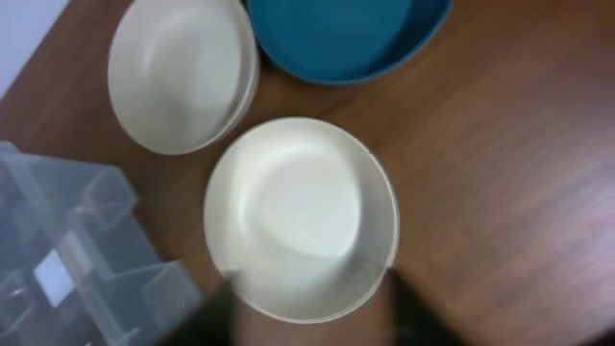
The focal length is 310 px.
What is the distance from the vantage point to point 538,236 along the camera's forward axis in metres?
0.285

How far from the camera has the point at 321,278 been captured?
348mm

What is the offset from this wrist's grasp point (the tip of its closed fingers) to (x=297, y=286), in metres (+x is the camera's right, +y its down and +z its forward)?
(-0.008, 0.096, 0.260)

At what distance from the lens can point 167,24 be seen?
397mm

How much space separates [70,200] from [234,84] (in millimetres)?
227

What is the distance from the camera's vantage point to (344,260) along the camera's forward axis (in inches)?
13.37

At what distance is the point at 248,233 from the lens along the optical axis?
0.370m

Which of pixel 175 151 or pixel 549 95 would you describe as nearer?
pixel 549 95

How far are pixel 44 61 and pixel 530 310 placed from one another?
28.77 inches

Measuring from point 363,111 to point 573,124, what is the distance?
0.188 metres

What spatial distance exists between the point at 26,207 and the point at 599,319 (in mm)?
634

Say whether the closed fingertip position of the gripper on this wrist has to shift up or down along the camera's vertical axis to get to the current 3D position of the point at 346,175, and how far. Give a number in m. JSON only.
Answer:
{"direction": "up", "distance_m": 0.031}

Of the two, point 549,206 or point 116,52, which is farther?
point 116,52

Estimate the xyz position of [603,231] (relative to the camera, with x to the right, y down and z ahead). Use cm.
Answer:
(26.1, 5.2, 27.0)

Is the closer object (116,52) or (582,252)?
(582,252)

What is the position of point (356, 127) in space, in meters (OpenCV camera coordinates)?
(0.056, -0.048, 0.337)

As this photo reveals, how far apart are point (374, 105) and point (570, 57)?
0.176 meters

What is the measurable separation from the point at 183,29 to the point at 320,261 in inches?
13.34

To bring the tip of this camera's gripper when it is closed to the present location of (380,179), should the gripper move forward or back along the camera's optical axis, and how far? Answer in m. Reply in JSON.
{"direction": "forward", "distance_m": 0.225}

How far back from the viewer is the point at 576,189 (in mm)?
276

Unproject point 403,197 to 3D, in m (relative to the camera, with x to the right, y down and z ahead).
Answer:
(0.102, 0.027, 0.322)

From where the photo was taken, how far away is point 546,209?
0.928ft

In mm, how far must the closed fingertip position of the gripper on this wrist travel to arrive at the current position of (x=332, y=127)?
249

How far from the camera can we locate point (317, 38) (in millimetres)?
351

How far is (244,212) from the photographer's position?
36.6 centimetres
